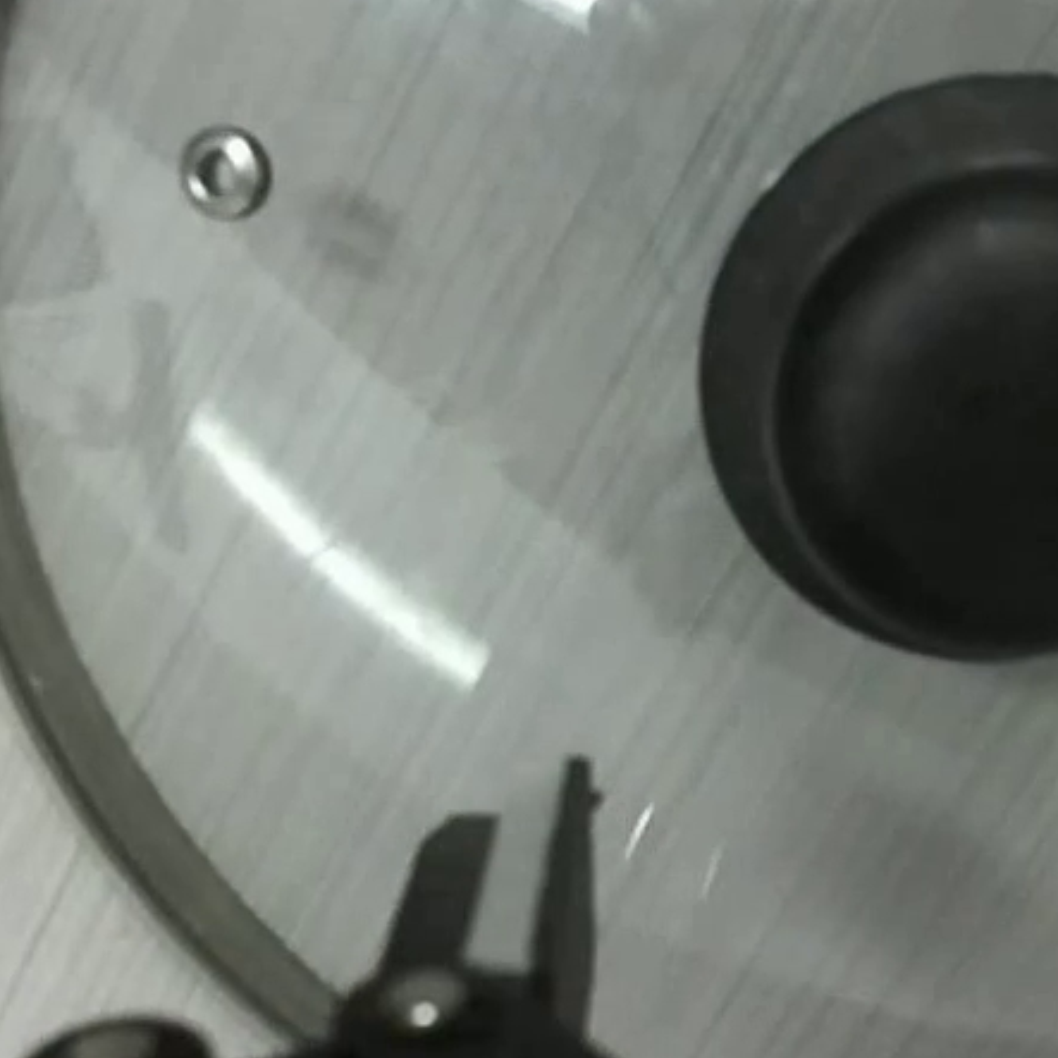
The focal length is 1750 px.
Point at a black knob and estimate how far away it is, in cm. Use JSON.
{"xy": [989, 340], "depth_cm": 15.2}
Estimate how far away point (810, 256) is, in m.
0.160
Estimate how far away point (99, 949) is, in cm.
23.8
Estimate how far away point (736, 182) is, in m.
0.205
